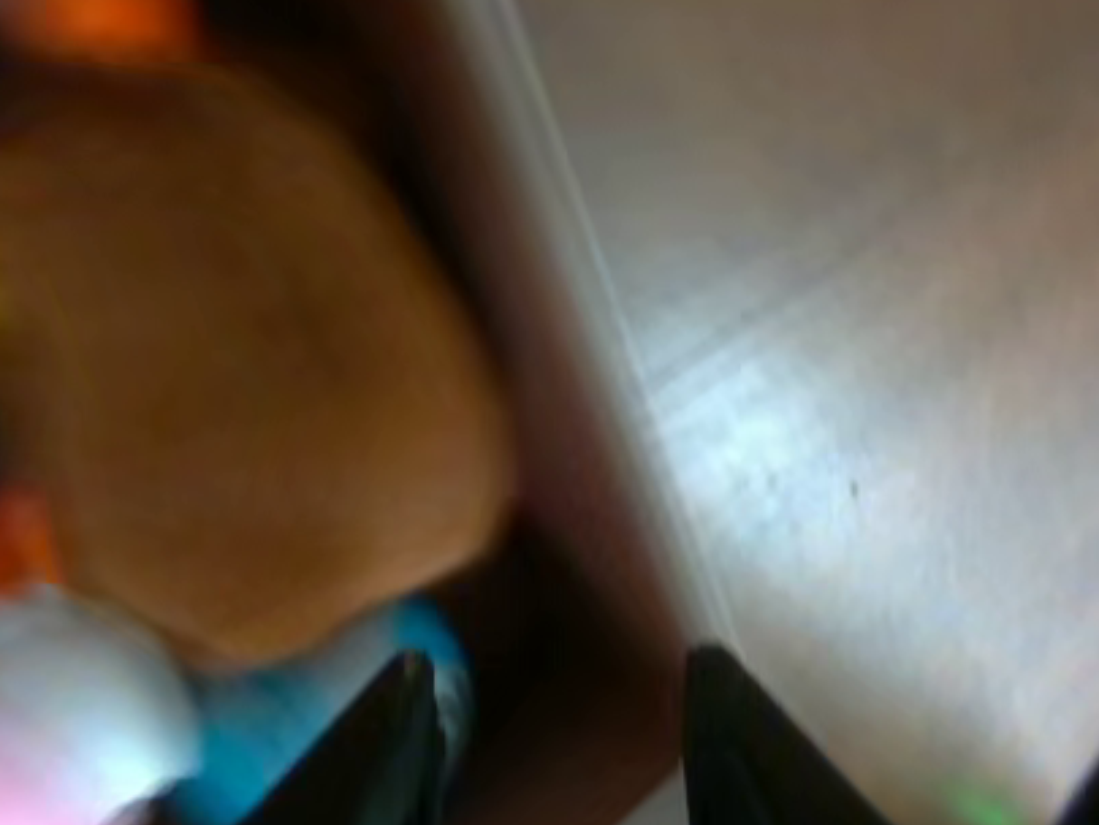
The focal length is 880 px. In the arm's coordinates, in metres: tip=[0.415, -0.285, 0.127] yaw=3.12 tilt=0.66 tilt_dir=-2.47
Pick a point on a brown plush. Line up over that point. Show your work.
Brown plush: at (251, 403)
Going straight down, the gripper lands at: (363, 552)
Offset right in the image: about -0.019 m
Offset up in the image: about 0.027 m
Image right, in the arm's axes = (cos(yaw), sin(yaw)) = (cos(3.12), sin(3.12)) = (-1.000, 0.022)
Image up, in the arm's axes = (-sin(yaw), cos(yaw)) = (-0.022, -1.000)
Move = offset right * image right + offset up * image up = -0.019 * (-1.000, 0.022) + 0.027 * (-0.022, -1.000) = (0.018, -0.027) m
New position = tip + move = (0.415, -0.285) + (0.018, -0.027) = (0.433, -0.312) m
Length of the move = sqrt(0.018^2 + (-0.027)^2) = 0.032 m
Lined up before moving (within 0.02 m)? 0.032 >= 0.02, so no
